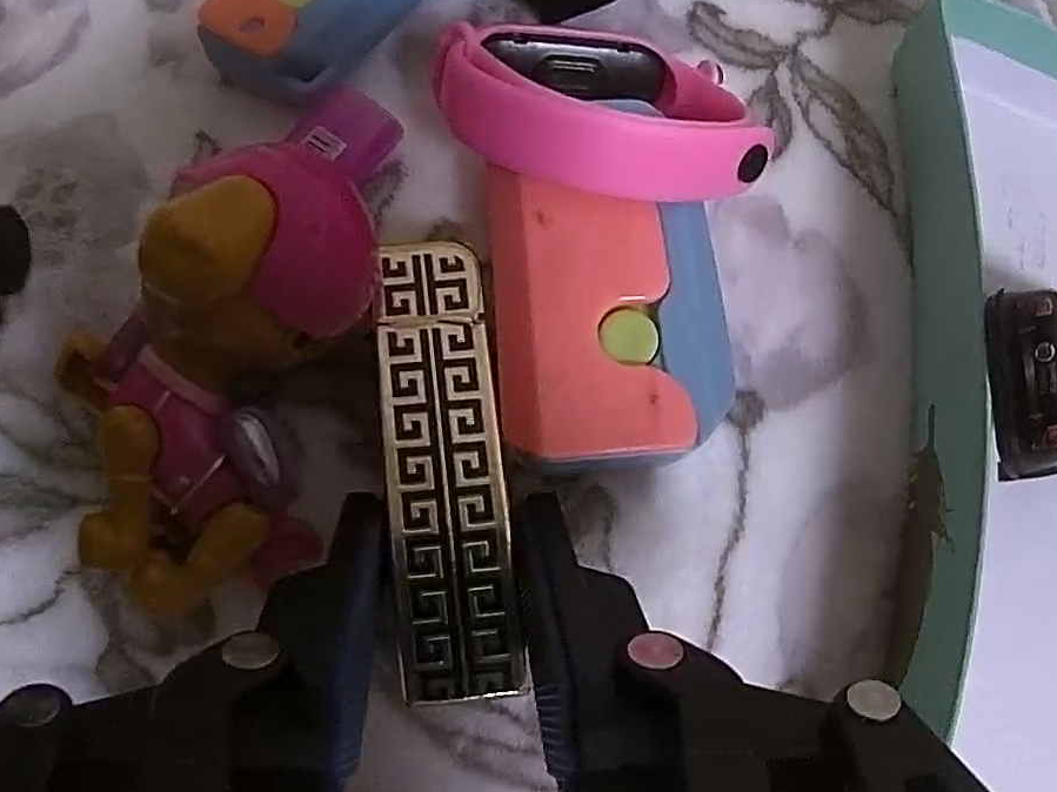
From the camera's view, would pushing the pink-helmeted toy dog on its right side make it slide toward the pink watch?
no

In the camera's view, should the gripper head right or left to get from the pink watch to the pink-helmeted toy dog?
left

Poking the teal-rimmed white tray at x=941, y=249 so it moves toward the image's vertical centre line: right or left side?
right

